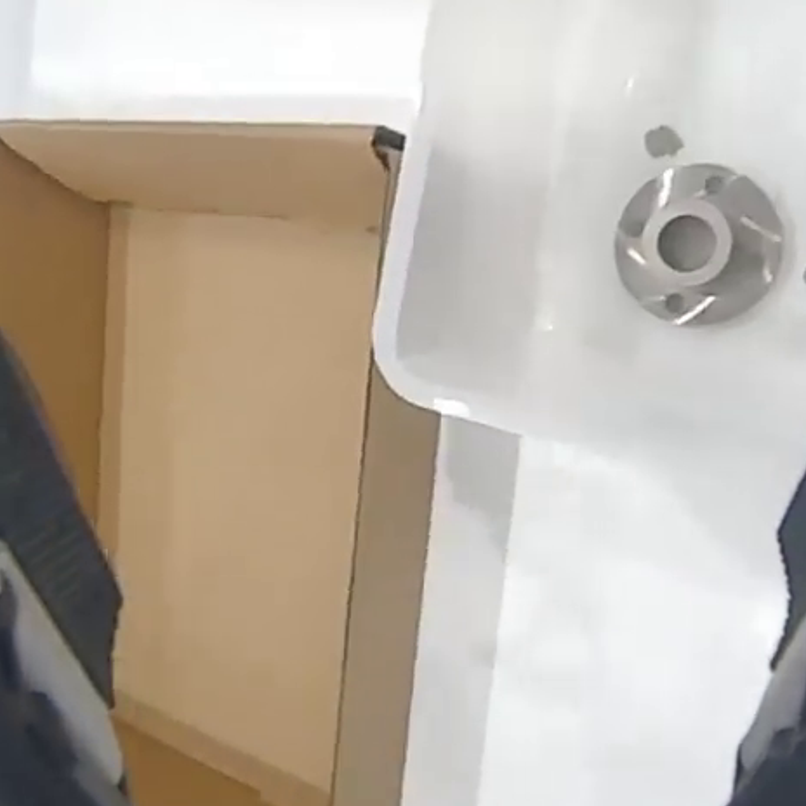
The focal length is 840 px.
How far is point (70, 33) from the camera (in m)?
0.408
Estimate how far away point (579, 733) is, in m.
0.324
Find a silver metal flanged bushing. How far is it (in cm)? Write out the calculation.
Location: (699, 230)
Edges: (615, 244), (784, 244)
Span in the image = 784 − 615 = 169 px
True span ≈ 5.3 cm
Depth = focal length × true span / span in the image = 840 × 5.3 / 169 = 26.3 cm
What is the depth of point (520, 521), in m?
0.328
